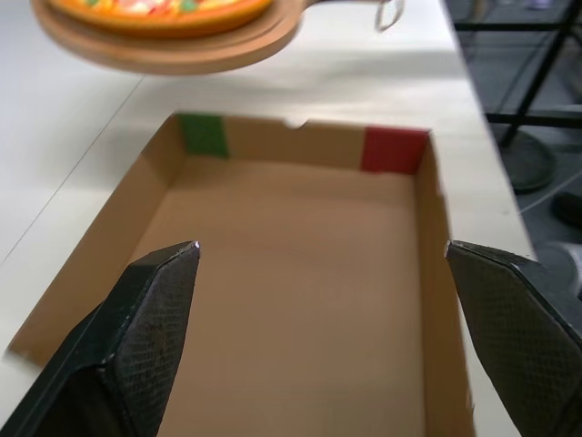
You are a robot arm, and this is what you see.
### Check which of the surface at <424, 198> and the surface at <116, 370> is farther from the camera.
the surface at <424, 198>

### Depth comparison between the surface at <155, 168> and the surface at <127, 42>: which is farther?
the surface at <155, 168>

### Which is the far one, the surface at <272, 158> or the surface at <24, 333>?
the surface at <272, 158>

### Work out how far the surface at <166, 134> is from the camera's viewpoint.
30.2 cm

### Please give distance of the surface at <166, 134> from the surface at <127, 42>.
9.2 cm

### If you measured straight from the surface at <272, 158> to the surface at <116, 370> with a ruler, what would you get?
28.0 cm

